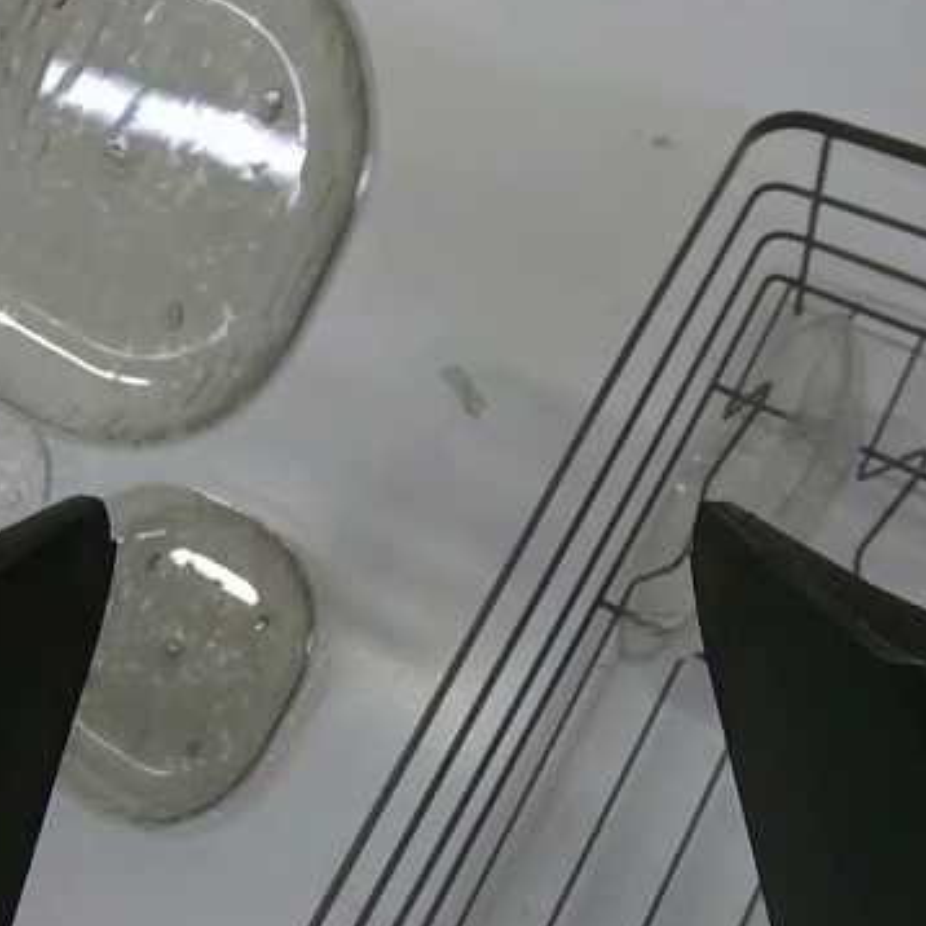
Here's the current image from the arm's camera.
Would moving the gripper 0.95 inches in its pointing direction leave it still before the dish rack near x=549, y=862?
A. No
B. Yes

B.

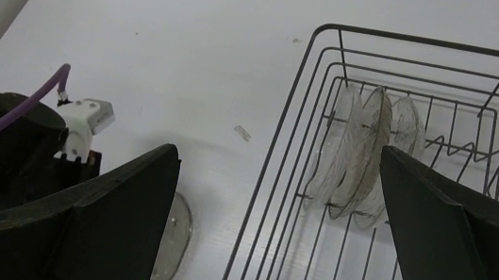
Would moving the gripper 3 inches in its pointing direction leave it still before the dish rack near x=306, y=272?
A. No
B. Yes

A.

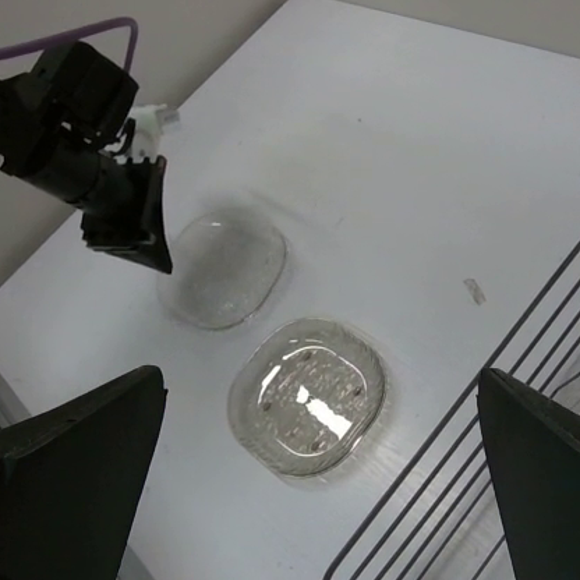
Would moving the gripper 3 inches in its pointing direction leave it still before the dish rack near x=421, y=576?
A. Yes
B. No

B.

